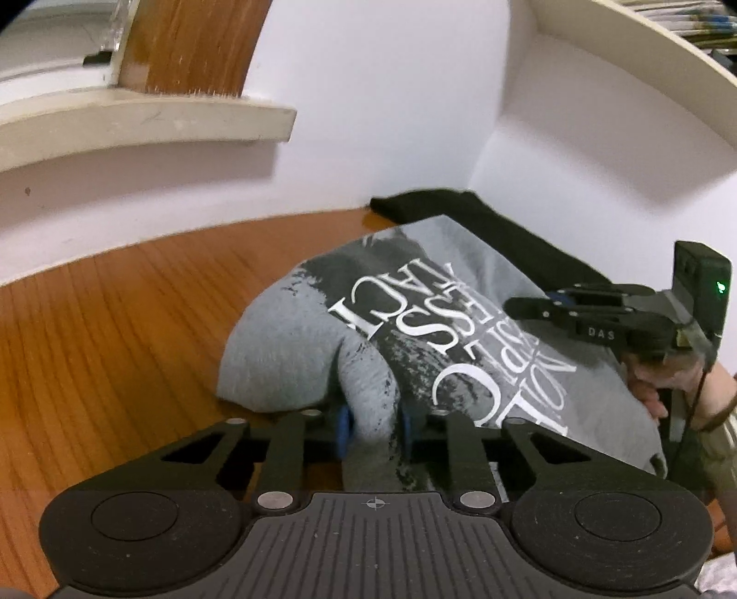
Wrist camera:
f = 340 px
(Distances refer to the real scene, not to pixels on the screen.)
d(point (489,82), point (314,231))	47cm.
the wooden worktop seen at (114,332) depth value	15cm.
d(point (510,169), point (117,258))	69cm.
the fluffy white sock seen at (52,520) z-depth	Not in view.
